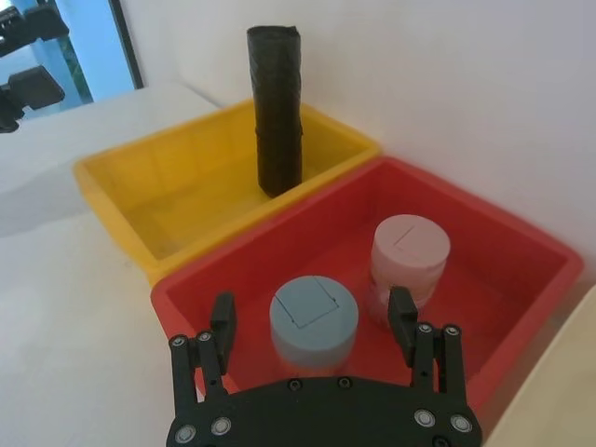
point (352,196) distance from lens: 32.2 centimetres.
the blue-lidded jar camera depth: 19.8 centimetres.
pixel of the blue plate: Not found.
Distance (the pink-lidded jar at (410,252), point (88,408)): 24.0 centimetres.
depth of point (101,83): 124.3 centimetres.
